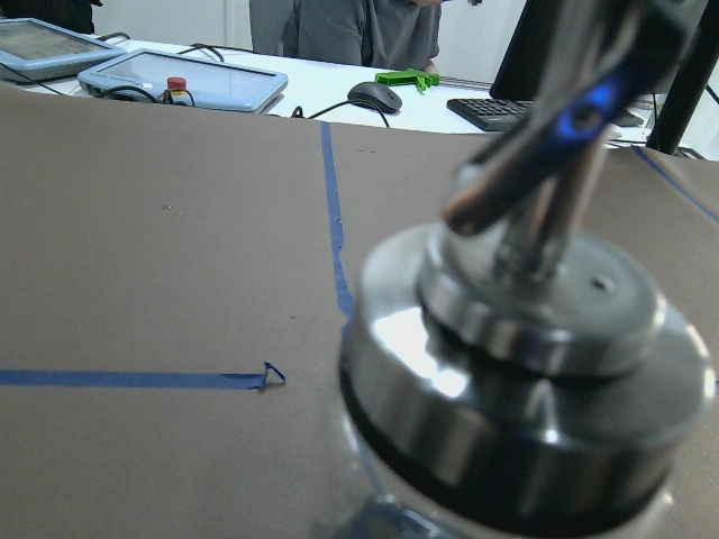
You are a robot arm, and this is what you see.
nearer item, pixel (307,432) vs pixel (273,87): Pixel (307,432).
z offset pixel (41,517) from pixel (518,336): 10.3 cm.
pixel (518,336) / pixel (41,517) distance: 20.3 cm.
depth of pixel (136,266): 33.6 cm.
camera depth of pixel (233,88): 88.3 cm.
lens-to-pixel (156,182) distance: 43.1 cm.
